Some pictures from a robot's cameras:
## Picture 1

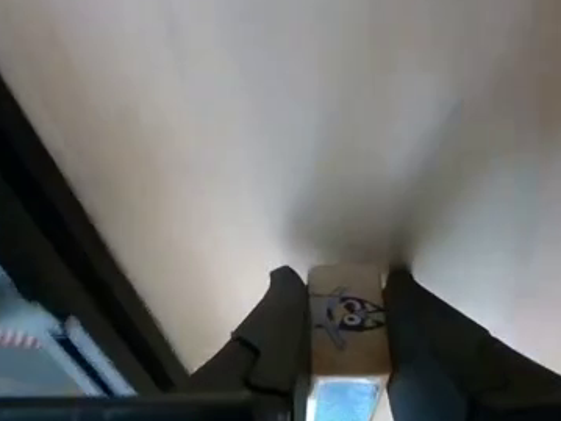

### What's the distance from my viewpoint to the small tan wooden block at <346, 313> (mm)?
96 millimetres

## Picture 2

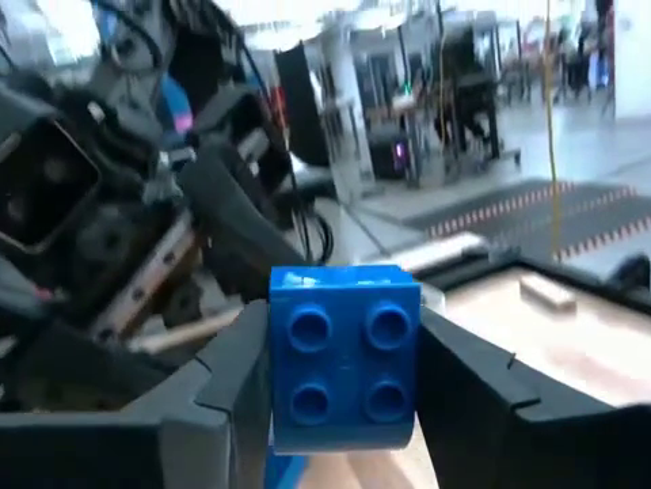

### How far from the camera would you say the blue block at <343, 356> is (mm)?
96 millimetres

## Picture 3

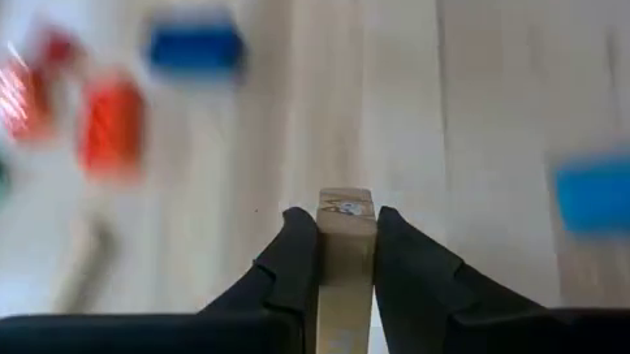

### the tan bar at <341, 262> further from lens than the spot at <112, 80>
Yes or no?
no

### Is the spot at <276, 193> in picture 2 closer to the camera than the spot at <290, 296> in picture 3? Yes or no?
no

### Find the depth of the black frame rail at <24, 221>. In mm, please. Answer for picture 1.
106 millimetres

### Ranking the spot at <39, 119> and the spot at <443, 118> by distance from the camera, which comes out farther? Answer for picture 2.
the spot at <443, 118>

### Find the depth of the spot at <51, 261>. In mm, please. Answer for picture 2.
171 millimetres

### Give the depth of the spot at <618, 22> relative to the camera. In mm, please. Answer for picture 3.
199 millimetres

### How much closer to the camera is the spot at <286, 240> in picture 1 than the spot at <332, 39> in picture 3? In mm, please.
142 millimetres

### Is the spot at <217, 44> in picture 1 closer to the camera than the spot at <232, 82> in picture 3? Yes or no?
yes

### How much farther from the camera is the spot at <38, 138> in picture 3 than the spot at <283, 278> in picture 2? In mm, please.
224 millimetres

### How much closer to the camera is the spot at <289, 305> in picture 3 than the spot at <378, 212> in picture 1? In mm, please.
36 millimetres

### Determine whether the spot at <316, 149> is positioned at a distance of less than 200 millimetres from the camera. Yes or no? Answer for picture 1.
yes

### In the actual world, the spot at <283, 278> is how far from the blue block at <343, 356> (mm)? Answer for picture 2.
22 millimetres

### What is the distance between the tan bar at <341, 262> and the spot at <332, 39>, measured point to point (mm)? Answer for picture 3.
185 millimetres

